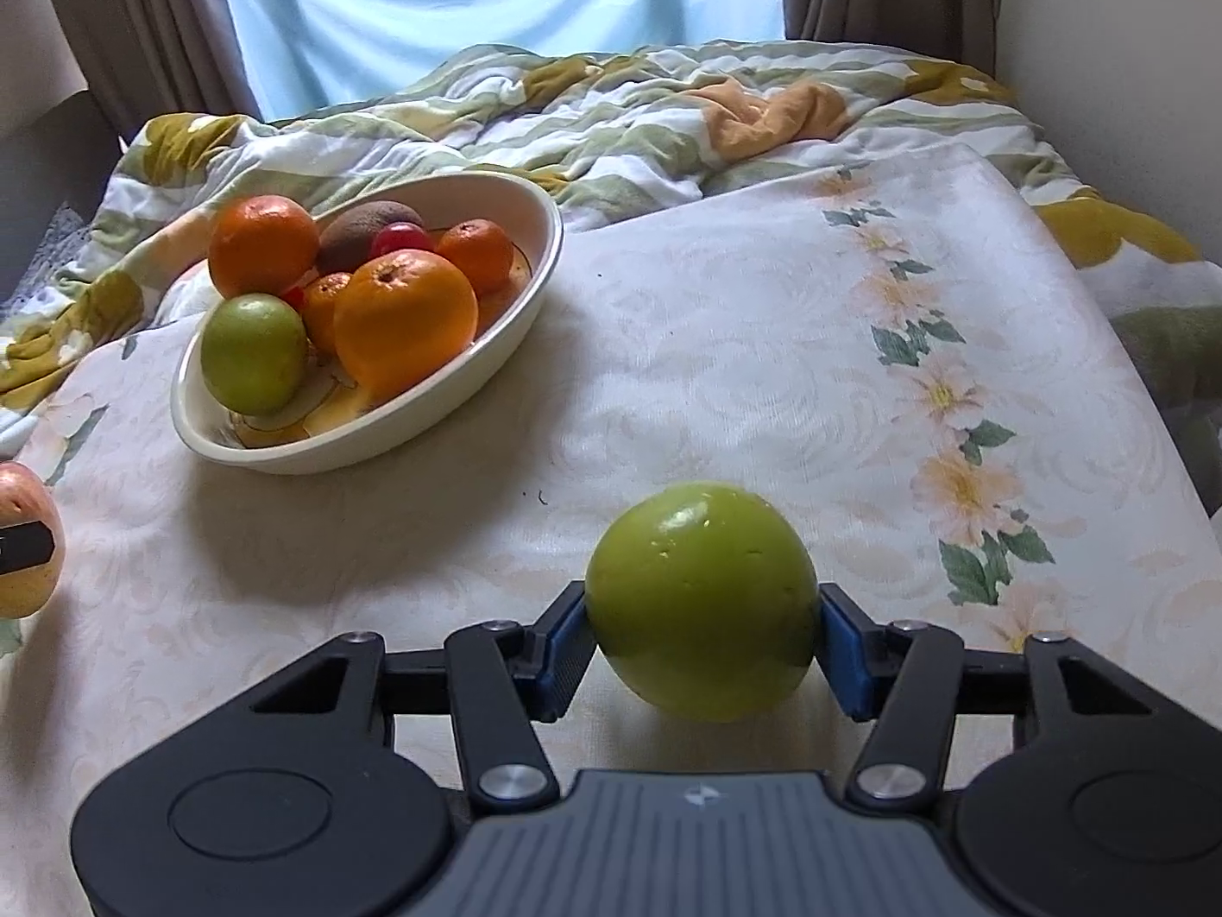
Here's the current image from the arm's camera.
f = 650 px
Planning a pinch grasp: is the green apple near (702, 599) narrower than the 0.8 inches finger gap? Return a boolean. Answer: False
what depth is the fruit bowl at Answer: 11.8 inches
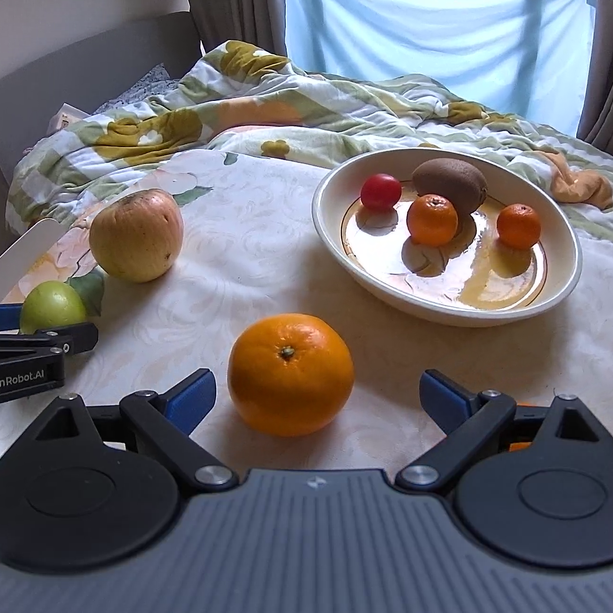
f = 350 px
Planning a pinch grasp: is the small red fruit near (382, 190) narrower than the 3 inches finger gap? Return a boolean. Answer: True
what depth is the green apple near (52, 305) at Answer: 6.8 inches
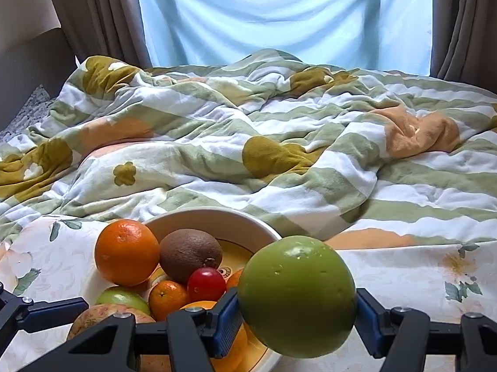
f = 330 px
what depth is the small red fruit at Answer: 9.0 inches
